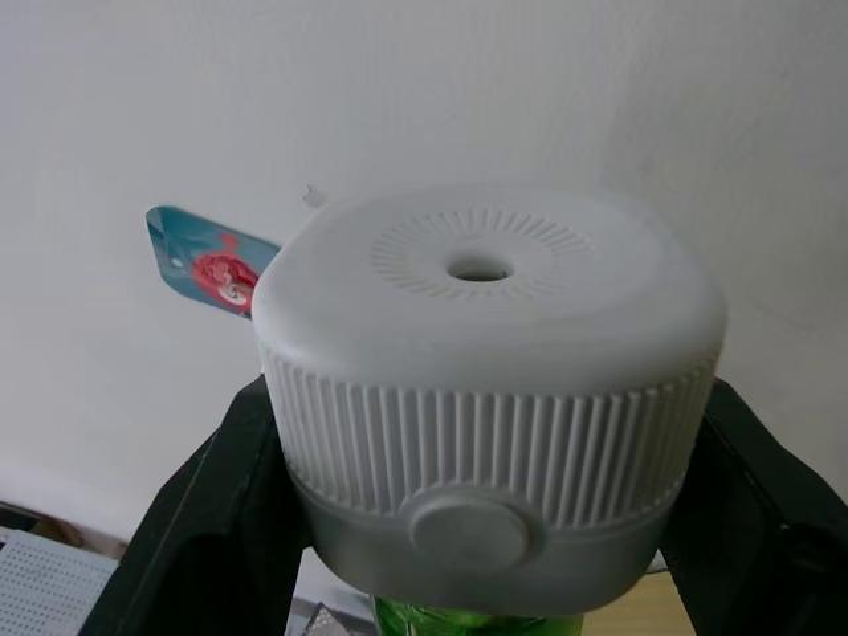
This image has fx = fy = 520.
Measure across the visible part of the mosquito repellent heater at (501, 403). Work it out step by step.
Actual size ≈ 5.2 cm
Edges: (277, 428), (712, 380)
Size in pixels = sqrt((712 - 277)^2 + (428 - 380)^2) = 438 px
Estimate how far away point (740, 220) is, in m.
0.180
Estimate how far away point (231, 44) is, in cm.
17.5
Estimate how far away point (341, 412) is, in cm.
5.7
